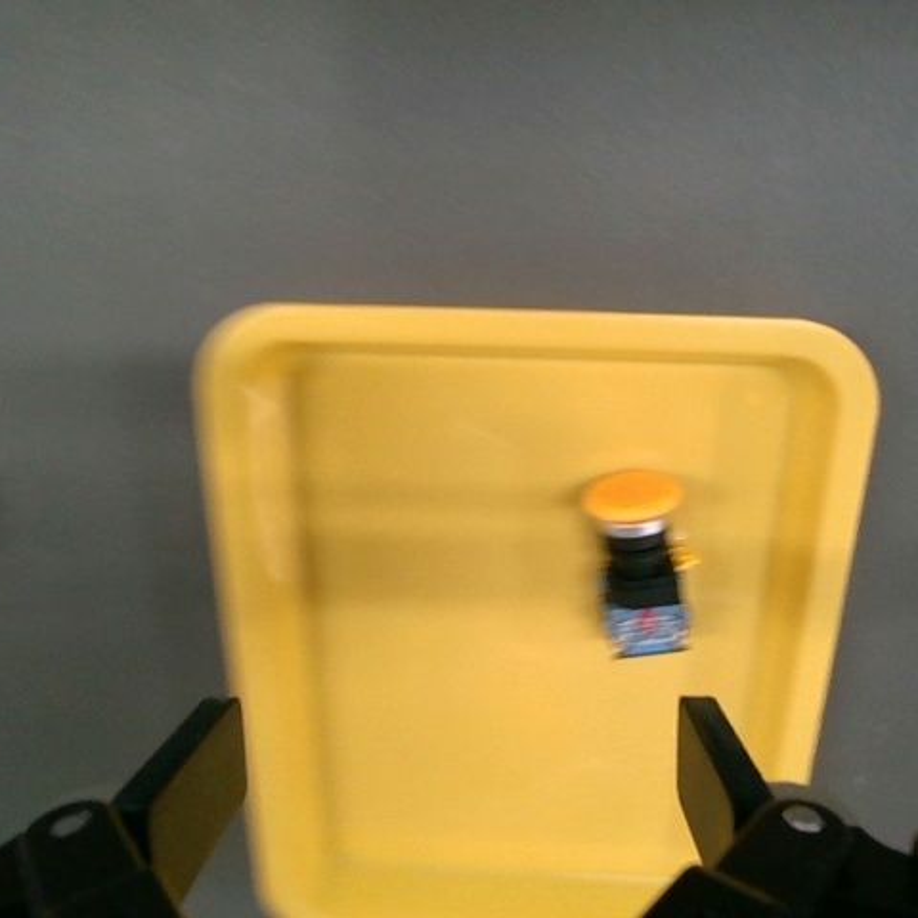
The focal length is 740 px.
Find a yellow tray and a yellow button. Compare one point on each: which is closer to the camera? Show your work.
Yellow tray: pixel (458, 754), depth ≈ 38.1 cm
Yellow button: pixel (624, 498), depth ≈ 30.5 cm
Comparison: 30.5 < 38.1
Closer: yellow button
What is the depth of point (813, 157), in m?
0.280
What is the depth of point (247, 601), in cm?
33.1
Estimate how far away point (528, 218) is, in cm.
29.4
